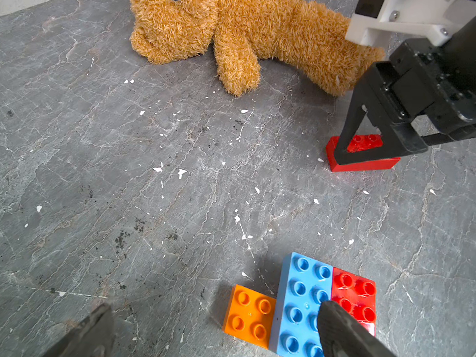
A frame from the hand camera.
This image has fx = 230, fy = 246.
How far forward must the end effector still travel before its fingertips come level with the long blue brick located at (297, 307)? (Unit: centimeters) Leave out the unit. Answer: 4.2
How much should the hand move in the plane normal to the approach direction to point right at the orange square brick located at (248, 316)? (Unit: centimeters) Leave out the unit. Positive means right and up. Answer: 2.3, -6.4
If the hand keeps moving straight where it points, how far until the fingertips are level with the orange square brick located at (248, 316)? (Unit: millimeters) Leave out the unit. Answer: 47
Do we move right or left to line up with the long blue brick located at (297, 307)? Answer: right
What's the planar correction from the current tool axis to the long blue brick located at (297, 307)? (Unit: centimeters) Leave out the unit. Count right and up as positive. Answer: 5.4, -4.7
